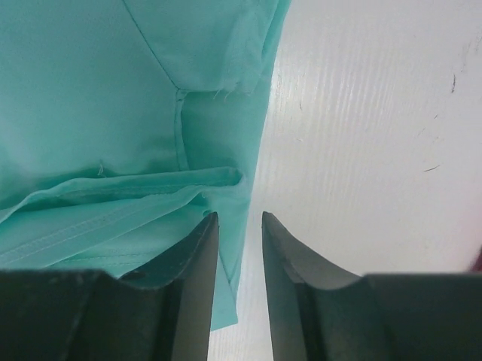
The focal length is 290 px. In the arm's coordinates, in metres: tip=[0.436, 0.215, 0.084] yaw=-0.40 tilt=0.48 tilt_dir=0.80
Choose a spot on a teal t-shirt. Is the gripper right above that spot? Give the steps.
Teal t-shirt: pixel (134, 101)
Where the gripper would land: (230, 192)
Offset right in the image ≈ -0.050 m
Offset up in the image ≈ 0.053 m
Image right, in the arm's axes = (cos(yaw), sin(yaw)) = (cos(-0.40), sin(-0.40)) = (0.921, -0.389)
Image up, in the arm's axes = (-sin(yaw), cos(yaw)) = (0.389, 0.921)
Move = offset right · image right + offset up · image up = -0.050 · (0.921, -0.389) + 0.053 · (0.389, 0.921) = (-0.025, 0.068) m
Target = tip + move = (0.436, 0.215) + (-0.025, 0.068) = (0.411, 0.283) m
Length of the move = √((-0.025)² + 0.068²) = 0.072 m
Lined up (within 0.02 m)? 0.072 ≥ 0.02, so no
